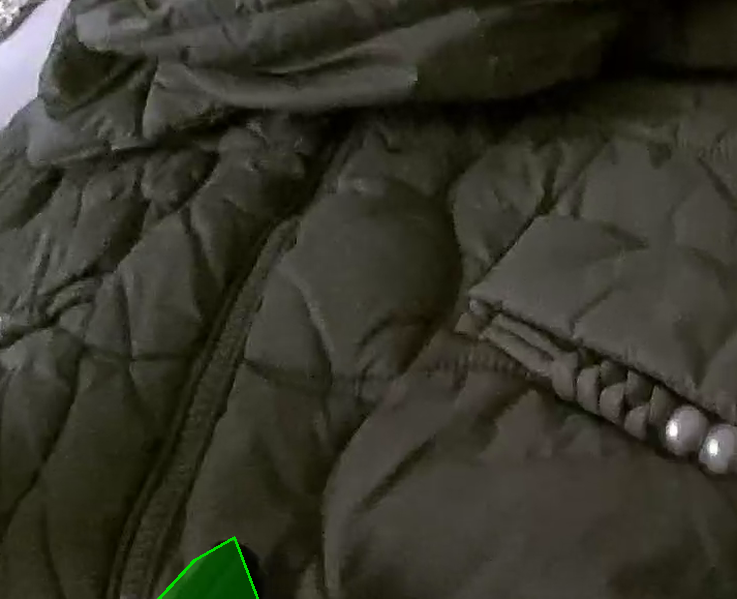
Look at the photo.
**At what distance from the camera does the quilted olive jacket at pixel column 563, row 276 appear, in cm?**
14.8

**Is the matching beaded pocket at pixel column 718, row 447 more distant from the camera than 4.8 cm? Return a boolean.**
True

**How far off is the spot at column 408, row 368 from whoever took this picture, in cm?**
14.6

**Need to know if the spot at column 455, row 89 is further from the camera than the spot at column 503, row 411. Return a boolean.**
True

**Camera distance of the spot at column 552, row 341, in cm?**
14.0

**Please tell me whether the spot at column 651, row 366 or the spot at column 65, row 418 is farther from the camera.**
spot at column 65, row 418

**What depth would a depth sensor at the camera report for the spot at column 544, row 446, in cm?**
12.3

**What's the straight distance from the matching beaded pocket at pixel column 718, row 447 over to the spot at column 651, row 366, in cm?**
2.3

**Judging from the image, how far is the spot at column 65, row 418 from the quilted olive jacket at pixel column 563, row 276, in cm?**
14.2

